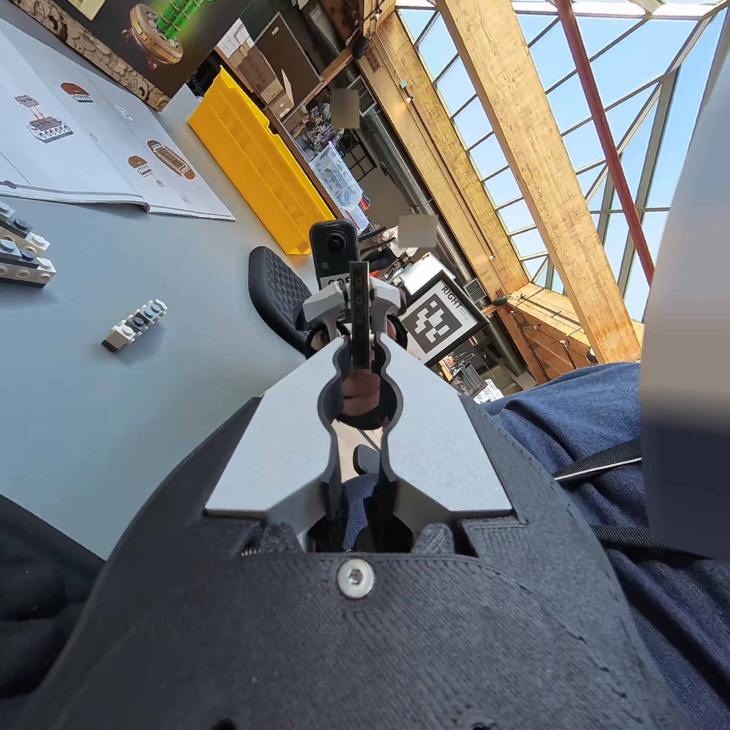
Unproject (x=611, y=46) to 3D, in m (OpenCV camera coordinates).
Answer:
(3.674, -4.737, 4.556)

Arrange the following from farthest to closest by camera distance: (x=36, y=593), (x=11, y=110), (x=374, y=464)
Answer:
(x=374, y=464)
(x=11, y=110)
(x=36, y=593)

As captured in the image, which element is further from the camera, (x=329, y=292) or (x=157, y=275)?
(x=157, y=275)

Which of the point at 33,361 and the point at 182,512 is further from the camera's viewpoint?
the point at 33,361

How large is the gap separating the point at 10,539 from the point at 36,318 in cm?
10.8

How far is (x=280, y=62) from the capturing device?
3.915 metres

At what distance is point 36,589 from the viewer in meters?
0.088

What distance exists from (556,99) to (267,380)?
7.134 m

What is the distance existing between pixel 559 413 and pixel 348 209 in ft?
7.205

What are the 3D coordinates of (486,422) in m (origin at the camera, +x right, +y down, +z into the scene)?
(0.034, 0.016, 0.085)

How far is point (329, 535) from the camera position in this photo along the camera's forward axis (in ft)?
0.749

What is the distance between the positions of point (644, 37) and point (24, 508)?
24.754 ft

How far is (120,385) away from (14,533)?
0.287ft

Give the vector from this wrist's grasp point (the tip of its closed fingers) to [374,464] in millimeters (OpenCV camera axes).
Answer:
(17, 190, 385)

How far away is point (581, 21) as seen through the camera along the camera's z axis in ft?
15.163

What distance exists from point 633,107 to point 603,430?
7496mm

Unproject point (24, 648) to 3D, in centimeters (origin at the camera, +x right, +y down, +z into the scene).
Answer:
(-9.1, 7.5, 8.1)

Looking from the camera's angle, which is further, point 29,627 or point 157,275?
point 157,275

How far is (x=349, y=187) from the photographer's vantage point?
6.599 feet

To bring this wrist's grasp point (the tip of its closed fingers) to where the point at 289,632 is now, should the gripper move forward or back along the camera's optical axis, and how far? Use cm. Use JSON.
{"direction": "back", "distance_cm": 10.8}

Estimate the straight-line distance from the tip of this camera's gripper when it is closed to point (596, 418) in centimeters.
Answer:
24.6

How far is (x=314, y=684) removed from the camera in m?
0.040

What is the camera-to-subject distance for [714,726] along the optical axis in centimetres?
12.3

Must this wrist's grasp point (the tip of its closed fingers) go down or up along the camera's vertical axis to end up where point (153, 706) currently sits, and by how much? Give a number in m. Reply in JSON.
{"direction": "down", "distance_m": 0.057}

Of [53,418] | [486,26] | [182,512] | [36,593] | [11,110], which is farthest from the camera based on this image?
[486,26]

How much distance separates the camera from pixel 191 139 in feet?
1.609

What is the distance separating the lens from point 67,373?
146 millimetres
